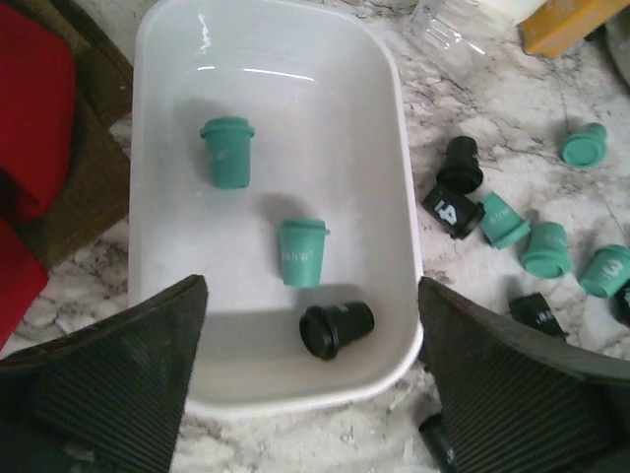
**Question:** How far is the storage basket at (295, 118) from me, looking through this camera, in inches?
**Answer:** 11.6 in.

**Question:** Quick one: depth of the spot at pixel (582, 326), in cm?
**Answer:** 34.6 cm.

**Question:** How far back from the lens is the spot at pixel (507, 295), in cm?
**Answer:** 32.8 cm.

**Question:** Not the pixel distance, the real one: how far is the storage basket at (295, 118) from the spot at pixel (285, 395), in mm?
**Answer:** 197 mm.

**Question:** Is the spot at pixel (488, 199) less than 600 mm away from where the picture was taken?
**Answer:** Yes.

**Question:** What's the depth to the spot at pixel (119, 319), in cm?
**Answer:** 9.8 cm.

